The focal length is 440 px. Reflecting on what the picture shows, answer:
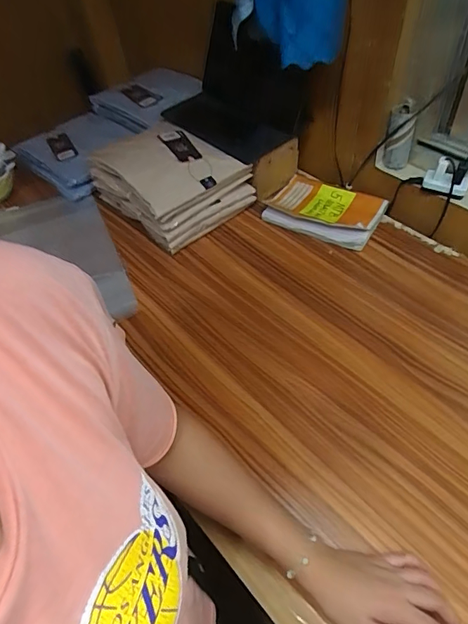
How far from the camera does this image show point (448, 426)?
1.925 feet

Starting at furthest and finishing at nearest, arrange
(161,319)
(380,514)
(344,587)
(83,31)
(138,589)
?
(83,31), (161,319), (380,514), (344,587), (138,589)

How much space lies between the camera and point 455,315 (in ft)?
2.252

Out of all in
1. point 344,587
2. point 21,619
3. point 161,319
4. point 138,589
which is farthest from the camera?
point 161,319

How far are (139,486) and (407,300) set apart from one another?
57.8 centimetres

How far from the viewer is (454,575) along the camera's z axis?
0.485 meters

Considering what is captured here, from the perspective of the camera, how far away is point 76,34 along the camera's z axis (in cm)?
124.5

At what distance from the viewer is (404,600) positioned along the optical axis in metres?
0.435

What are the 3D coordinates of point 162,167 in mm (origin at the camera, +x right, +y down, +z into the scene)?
(-128, -260, 794)

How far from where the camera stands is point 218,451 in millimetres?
462

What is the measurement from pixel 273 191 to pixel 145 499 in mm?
743

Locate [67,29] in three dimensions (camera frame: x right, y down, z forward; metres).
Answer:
(-0.474, -0.803, 1.251)

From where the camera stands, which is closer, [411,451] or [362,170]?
[411,451]

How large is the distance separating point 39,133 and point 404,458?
1025 millimetres

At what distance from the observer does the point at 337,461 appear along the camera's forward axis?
565 millimetres

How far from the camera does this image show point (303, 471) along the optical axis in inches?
22.17

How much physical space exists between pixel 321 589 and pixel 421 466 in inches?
8.06

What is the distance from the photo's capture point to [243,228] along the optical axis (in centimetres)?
86.7

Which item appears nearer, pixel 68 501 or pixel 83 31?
pixel 68 501

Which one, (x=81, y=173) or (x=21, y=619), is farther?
(x=81, y=173)

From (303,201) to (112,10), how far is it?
2.532 ft

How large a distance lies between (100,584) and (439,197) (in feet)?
2.529

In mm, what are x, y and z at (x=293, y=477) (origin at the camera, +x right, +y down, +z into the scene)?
(75, 210, 561)
